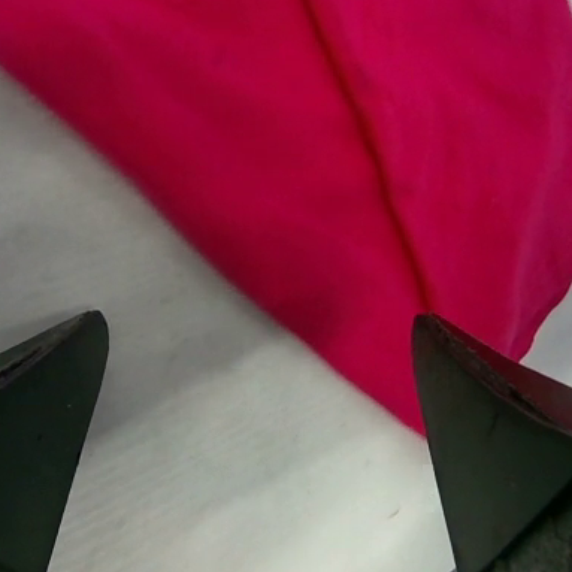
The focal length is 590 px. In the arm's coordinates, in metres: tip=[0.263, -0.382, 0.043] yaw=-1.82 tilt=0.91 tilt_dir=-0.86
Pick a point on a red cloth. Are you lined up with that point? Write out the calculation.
Red cloth: at (336, 78)
Spot straight below the gripper: (205, 301)
Gap right in the image ~ 0.043 m
Gap up in the image ~ 0.065 m
Image right, in the arm's axes = (cos(yaw), sin(yaw)) = (cos(-1.82), sin(-1.82)) = (-0.247, -0.969)
Image up, in the arm's axes = (-sin(yaw), cos(yaw)) = (0.969, -0.247)
Move = gap right * image right + gap up * image up = 0.043 * (-0.247, -0.969) + 0.065 * (0.969, -0.247) = (0.052, -0.058) m
Goal = tip + move = (0.263, -0.382) + (0.052, -0.058) = (0.315, -0.440) m
Distance to move = sqrt(0.052**2 + (-0.058)**2) = 0.078 m
Lined up (within 0.02 m)? 0.078 >= 0.02, so no
